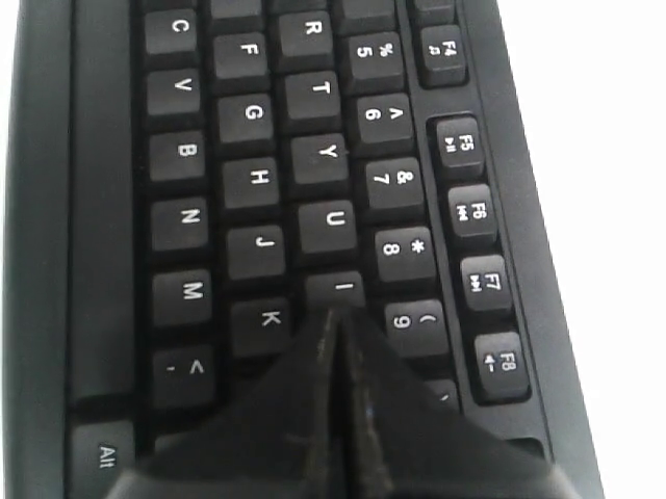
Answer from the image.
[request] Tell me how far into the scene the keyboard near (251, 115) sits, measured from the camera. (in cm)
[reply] It's roughly 13.9 centimetres from the lens.
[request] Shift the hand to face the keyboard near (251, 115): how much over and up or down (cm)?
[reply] About 2.3 centimetres left and 5.4 centimetres up.
